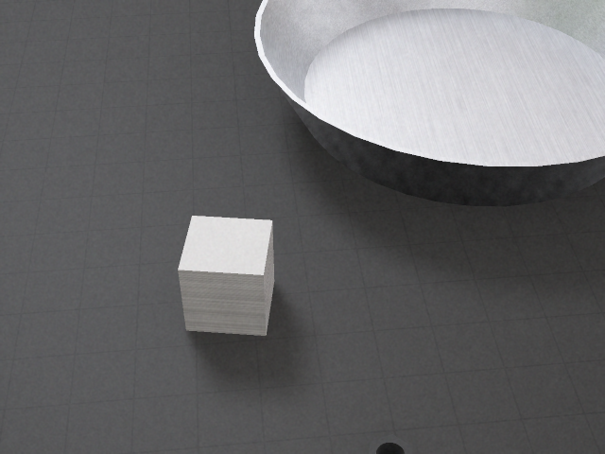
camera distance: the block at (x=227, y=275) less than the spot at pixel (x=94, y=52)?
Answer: yep
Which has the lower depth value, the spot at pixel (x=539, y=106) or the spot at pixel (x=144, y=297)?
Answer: spot at pixel (x=144, y=297)
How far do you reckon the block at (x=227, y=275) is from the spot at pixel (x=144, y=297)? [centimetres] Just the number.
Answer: 5.8
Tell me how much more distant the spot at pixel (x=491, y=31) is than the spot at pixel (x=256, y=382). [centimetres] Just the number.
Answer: 19.3
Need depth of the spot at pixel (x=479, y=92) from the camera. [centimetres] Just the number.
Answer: 51.0
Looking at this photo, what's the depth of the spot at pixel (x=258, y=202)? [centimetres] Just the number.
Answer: 44.6
